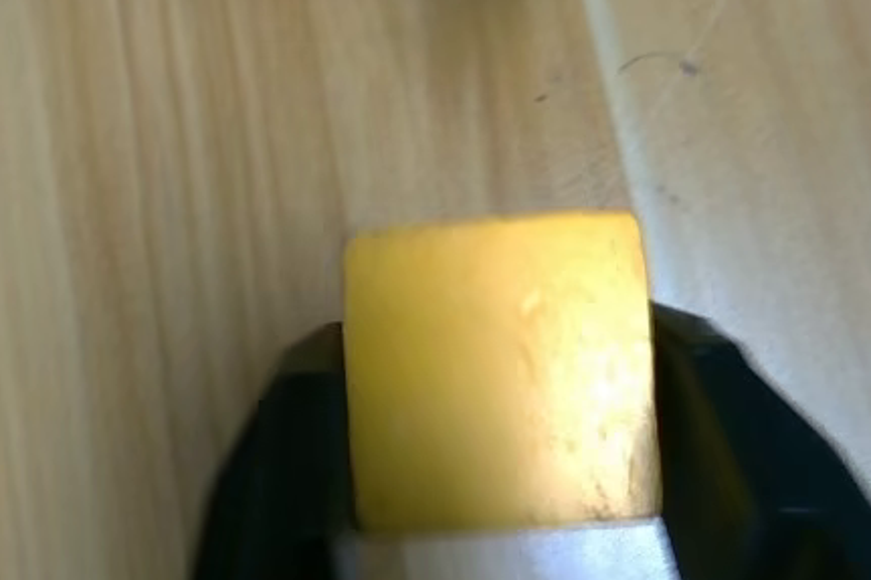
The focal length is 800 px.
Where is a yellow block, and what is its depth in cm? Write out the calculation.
Location: (498, 344)
Edge pixels: (490, 220), (509, 527)
Apparent size = √((509 − 490)² + (527 − 220)²) = 308 px
Real size ≈ 3.9 cm
Depth = focal length × real size / apparent size = 800 × 3.9 / 308 = 10.1 cm
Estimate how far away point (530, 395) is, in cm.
10.1
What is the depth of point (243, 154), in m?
0.234
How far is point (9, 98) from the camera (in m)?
0.240
